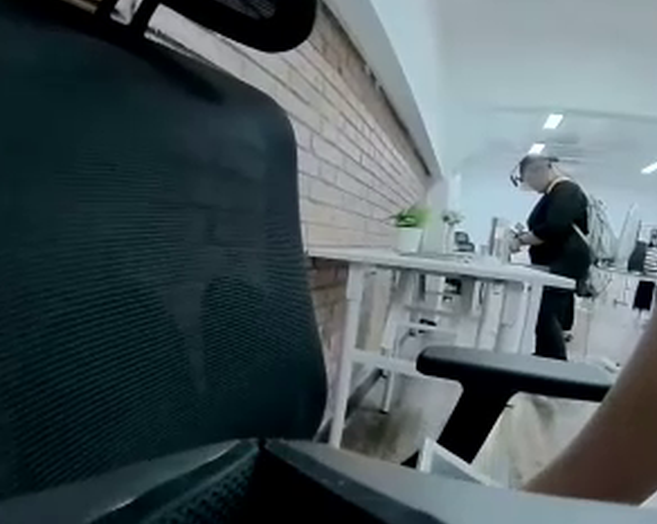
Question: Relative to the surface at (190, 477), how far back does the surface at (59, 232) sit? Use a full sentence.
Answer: Measured from the camera, the surface at (59, 232) sits behind the surface at (190, 477) by 125 millimetres.

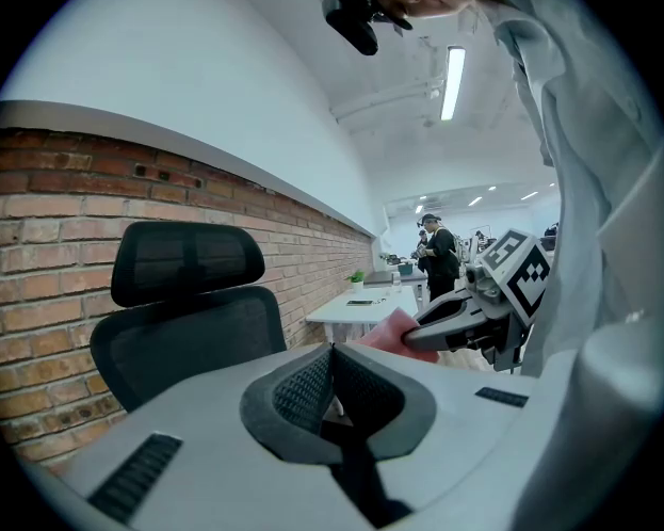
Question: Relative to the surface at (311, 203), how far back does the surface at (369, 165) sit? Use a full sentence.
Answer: Measured from the camera, the surface at (369, 165) sits behind the surface at (311, 203) by 1741 millimetres.

